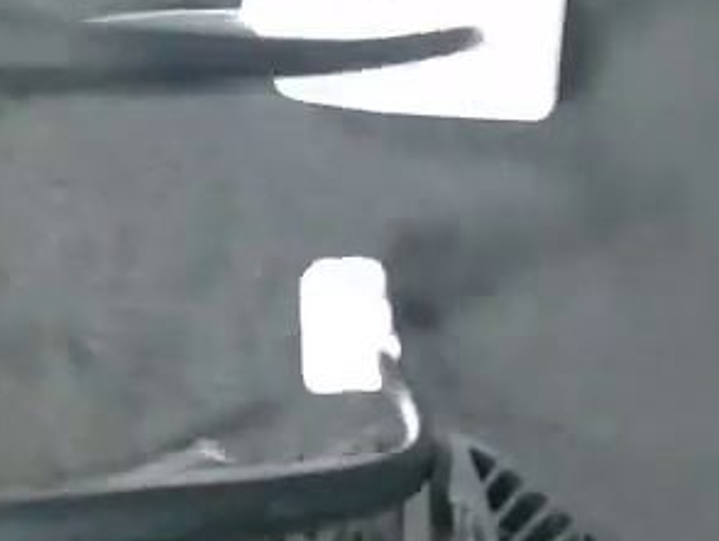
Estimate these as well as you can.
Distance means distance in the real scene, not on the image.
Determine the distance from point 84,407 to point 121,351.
Roughly 1.5 centimetres.
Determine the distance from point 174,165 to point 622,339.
Roughly 9.7 centimetres.
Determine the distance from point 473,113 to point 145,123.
Roughly 6.6 centimetres.
